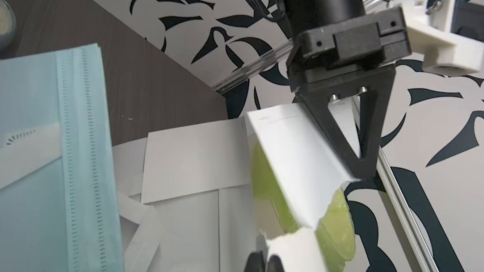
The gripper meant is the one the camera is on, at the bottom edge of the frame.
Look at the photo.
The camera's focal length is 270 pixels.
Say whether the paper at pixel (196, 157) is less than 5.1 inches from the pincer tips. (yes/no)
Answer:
No.
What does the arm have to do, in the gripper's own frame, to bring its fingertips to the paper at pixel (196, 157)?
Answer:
Left: 3.8 inches, down: 4.3 inches, forward: 8.4 inches.
